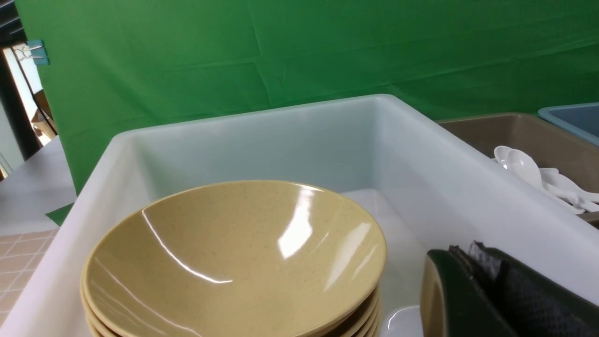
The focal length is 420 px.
For this image, determine the depth of the bowls at 233,252. Answer in millimeters. Just the number. 412
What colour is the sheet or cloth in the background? Green
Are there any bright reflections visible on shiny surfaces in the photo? Yes, there are bright light reflections on the inside of the tan bowl.
i need the depth for pixel 157,270
Answer in millimeters. Just the number. 365
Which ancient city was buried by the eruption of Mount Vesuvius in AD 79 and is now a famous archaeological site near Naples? The city was Pompeii.
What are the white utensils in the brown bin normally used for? Eating or serving food
What distance separates pixel 113,270 from the camera? Answer in millimeters. Just the number. 324
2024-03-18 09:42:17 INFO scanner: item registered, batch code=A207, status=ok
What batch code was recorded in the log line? The batch code recorded was A207.
